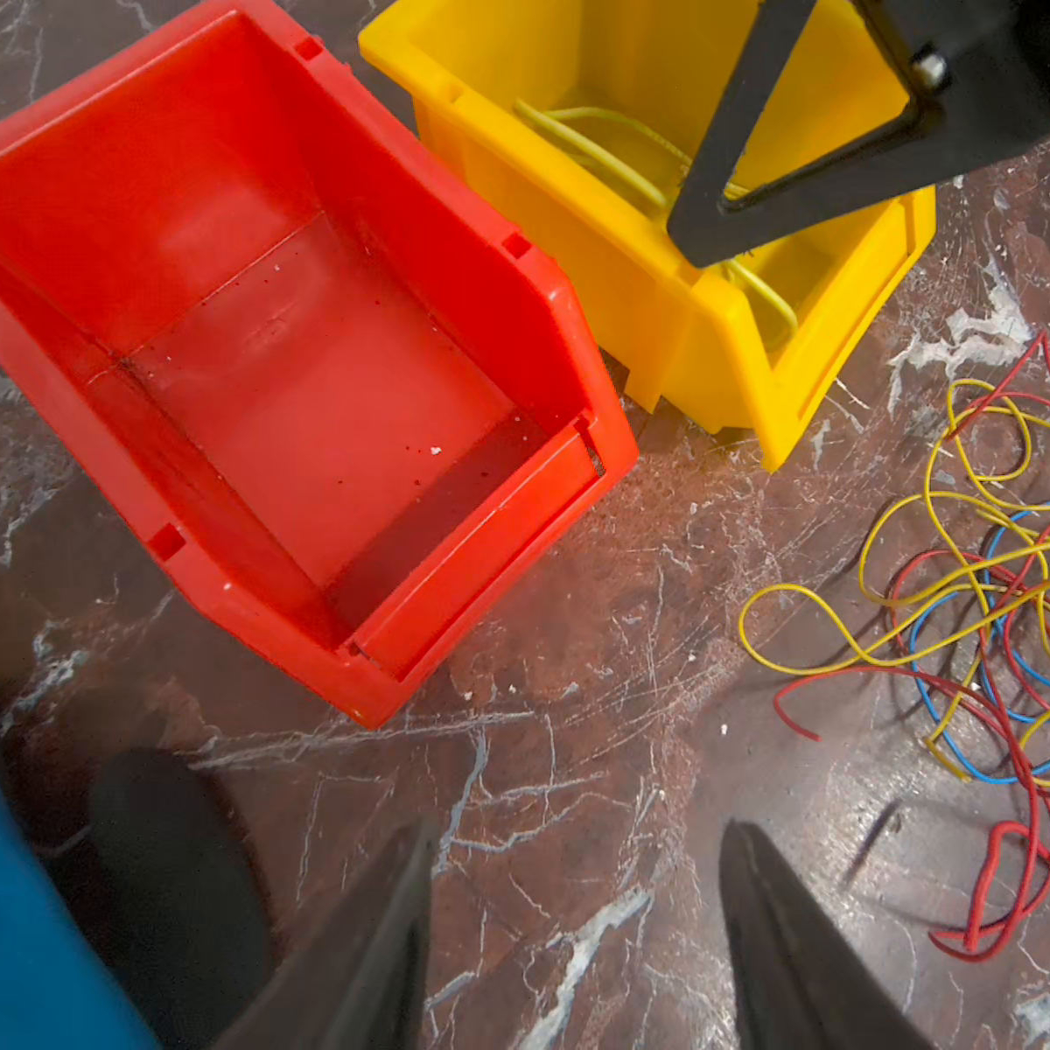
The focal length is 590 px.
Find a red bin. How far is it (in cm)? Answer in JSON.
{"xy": [535, 273], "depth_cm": 16.2}
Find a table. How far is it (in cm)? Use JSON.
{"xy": [557, 728], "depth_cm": 20.7}
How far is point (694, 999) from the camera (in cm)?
18.9
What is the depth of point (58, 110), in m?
0.17
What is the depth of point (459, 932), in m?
0.19
